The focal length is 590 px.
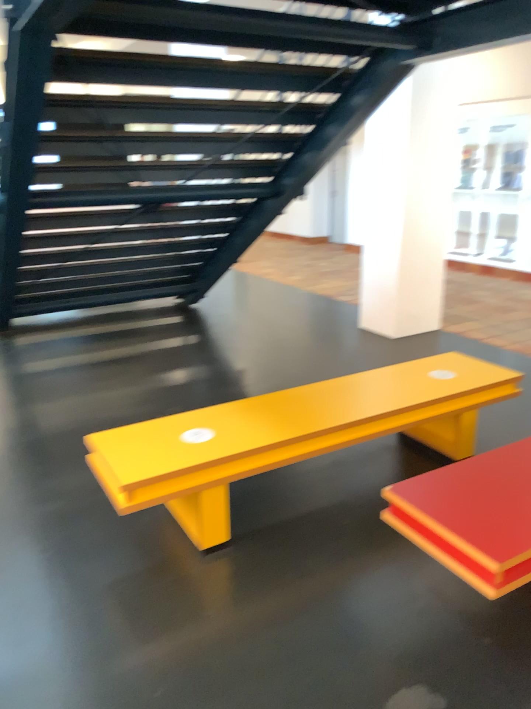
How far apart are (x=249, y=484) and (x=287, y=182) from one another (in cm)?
268

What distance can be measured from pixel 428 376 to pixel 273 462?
1204 millimetres

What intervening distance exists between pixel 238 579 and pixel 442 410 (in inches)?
53.2

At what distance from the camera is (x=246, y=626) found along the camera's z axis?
209 cm

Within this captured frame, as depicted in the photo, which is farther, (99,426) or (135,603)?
(99,426)

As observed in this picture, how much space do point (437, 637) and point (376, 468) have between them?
1.18 meters

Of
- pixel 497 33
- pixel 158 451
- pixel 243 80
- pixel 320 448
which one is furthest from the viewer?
pixel 243 80

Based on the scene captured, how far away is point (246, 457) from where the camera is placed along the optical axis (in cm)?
245

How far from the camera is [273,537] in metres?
2.60

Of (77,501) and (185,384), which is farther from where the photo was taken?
(185,384)

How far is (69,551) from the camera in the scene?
2.50m

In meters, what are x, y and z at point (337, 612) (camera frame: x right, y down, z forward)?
(0.27, 0.97, 2.14)

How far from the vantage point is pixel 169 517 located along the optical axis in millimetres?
2730

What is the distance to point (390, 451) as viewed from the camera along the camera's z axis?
11.0 feet

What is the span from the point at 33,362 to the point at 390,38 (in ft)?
11.8

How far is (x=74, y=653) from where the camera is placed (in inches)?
77.8

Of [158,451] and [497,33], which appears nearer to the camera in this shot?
[158,451]

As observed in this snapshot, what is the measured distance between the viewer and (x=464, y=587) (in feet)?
7.43

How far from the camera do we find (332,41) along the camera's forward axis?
297 cm

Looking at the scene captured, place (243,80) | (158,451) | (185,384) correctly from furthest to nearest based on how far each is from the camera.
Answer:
(185,384) > (243,80) > (158,451)

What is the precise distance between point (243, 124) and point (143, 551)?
109 inches

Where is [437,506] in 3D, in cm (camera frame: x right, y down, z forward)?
(59, 55, 201)

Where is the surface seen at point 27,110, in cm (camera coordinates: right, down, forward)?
(-119, -118, 293)
